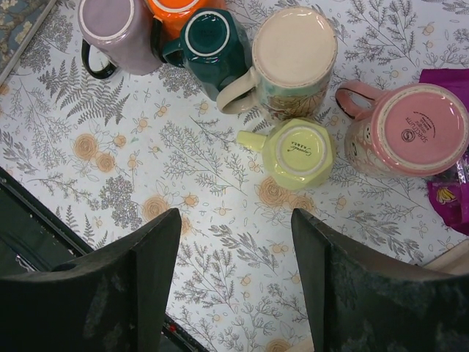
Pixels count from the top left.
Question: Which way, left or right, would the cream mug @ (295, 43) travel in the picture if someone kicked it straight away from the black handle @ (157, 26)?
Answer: right

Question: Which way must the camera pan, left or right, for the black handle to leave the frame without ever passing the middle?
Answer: right

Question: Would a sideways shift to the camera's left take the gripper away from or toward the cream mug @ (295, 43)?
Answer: away from

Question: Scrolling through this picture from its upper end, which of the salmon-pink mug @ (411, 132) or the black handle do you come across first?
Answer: the black handle

